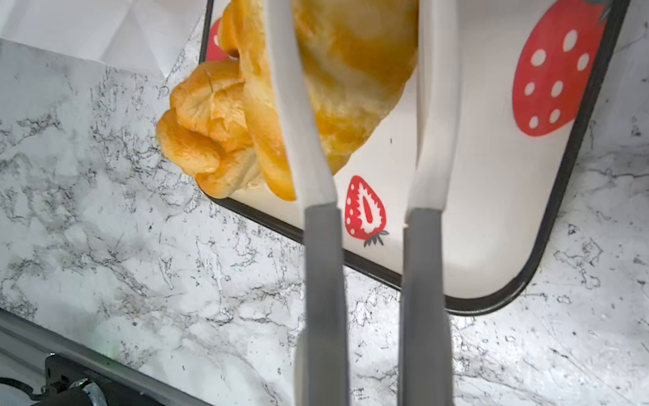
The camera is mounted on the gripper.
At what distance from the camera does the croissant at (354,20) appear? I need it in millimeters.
Approx. 101 millimeters

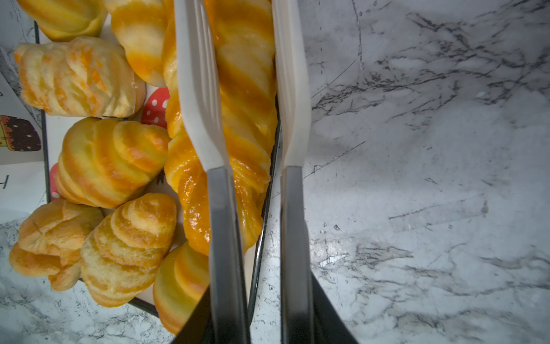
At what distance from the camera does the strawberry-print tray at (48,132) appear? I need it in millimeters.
Approx. 217 millimeters

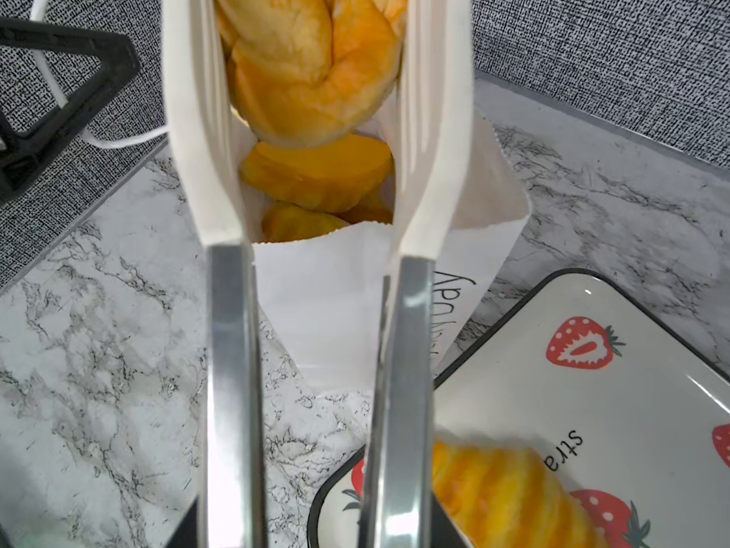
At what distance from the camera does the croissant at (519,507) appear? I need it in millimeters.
Approx. 302 millimeters

